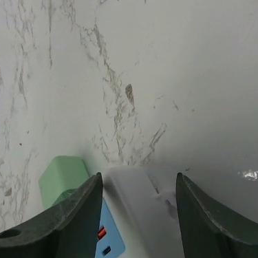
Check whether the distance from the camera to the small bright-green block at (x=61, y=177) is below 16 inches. yes
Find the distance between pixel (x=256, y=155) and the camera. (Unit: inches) 4.8 inches
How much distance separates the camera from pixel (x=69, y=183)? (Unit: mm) 200 millimetres
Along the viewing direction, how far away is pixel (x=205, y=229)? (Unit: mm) 81 millimetres
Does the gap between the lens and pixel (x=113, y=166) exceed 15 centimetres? yes
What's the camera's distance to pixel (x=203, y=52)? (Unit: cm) 14.6 centimetres
